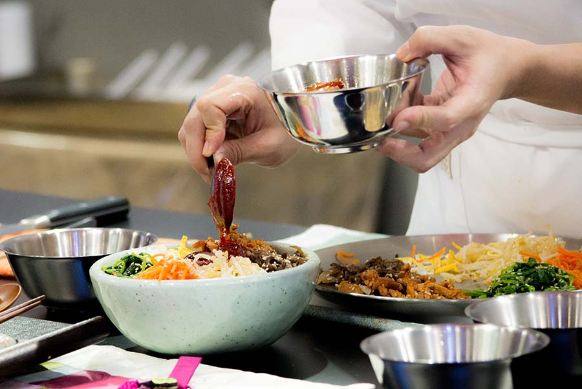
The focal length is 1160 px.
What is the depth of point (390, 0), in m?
1.371
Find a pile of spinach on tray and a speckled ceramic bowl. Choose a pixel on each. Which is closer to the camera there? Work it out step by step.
Pile of spinach on tray: pixel (527, 279), depth ≈ 97.3 cm
Speckled ceramic bowl: pixel (205, 307), depth ≈ 87.4 cm
Comparison: 87.4 < 97.3
Answer: speckled ceramic bowl
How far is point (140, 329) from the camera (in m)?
0.891
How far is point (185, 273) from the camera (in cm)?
89.6
